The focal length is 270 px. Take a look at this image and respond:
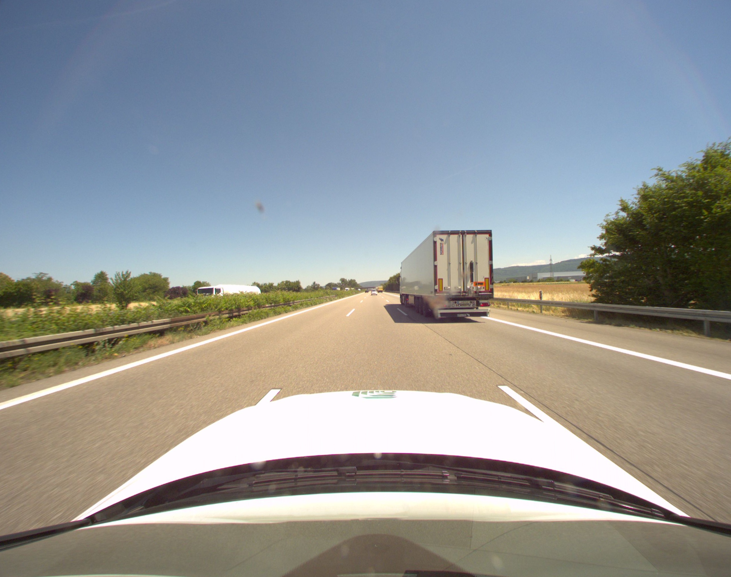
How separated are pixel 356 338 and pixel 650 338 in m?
8.42

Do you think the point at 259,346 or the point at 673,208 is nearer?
the point at 259,346

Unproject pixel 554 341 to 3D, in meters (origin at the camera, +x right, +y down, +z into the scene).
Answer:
(5.09, 1.49, 7.57)

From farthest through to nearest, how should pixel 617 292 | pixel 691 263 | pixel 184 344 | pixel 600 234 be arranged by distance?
pixel 600 234 → pixel 617 292 → pixel 691 263 → pixel 184 344

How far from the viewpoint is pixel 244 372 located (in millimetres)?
5153

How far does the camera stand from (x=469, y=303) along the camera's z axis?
11.1 metres

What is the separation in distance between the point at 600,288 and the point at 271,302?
1851cm

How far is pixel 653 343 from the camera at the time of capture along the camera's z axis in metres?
7.16

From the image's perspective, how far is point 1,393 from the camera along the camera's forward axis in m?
4.27

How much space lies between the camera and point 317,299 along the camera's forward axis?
31364 millimetres

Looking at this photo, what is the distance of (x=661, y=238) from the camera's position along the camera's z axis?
11017 mm

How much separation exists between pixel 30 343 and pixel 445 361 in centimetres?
820

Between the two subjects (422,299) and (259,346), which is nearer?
(259,346)

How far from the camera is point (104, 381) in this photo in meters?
4.78

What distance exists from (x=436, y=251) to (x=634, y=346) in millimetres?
6624

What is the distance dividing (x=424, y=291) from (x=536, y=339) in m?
6.80

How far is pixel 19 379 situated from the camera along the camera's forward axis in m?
4.78

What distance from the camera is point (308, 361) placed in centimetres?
583

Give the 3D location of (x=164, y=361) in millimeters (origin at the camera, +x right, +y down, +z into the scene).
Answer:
(-4586, 1633, 6091)

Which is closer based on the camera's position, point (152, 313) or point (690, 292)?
point (152, 313)

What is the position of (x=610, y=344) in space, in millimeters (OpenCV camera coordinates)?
(6160, 1463, 7029)

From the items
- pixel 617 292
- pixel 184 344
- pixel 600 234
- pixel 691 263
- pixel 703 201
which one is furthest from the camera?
pixel 600 234

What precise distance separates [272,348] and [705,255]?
15.1m
